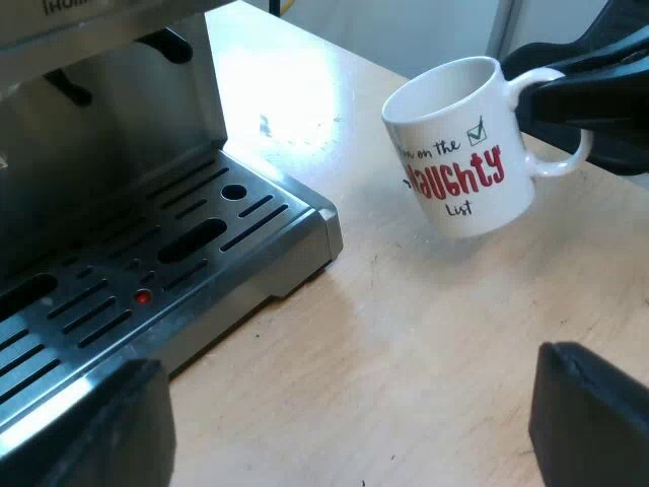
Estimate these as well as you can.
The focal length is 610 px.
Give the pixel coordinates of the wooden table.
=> (x=426, y=345)
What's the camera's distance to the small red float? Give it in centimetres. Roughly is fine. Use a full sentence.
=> The camera is separated from the small red float by 39 centimetres.
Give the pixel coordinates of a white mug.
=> (x=462, y=152)
